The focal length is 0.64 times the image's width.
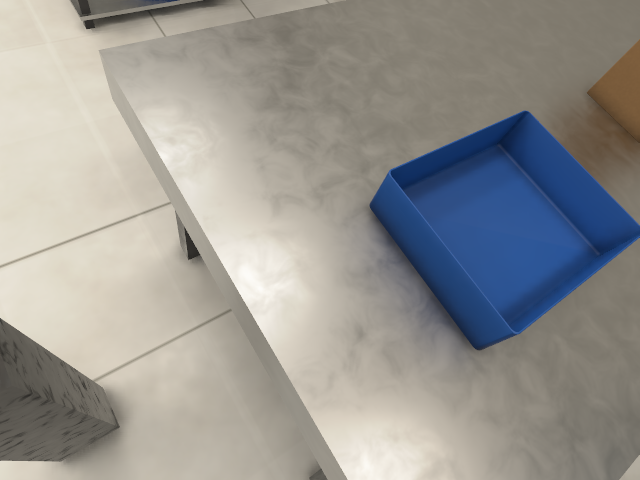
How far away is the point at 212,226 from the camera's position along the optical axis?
2.139ft

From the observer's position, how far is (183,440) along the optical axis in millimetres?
1152

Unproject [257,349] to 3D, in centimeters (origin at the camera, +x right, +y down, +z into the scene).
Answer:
(-10.0, 17.6, 67.2)

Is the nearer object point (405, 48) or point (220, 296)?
point (405, 48)

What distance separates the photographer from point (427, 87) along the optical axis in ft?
3.026

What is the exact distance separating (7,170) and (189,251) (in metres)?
0.688

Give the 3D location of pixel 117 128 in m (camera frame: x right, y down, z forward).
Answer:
(-0.764, -0.421, 1.577)

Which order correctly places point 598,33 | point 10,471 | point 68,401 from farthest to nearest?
point 598,33 > point 10,471 > point 68,401

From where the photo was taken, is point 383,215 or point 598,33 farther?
point 598,33

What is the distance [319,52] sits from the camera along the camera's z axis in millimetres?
899

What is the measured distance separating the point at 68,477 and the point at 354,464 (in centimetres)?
91.4

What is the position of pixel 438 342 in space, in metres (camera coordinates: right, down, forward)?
(0.183, 0.158, 0.644)

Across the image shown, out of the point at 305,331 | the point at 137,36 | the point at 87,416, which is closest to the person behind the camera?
the point at 305,331

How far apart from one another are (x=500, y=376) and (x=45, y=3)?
7.291ft

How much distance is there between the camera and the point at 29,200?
1.374 meters

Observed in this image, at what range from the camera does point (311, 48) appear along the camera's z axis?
0.899m

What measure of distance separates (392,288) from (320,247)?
0.133m

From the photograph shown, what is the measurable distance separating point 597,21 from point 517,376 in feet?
3.799

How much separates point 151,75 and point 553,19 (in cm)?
110.3

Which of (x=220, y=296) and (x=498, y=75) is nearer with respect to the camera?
(x=498, y=75)

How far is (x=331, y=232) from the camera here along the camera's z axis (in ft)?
2.277

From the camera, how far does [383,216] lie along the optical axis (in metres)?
0.706

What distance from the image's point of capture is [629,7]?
1.321 metres
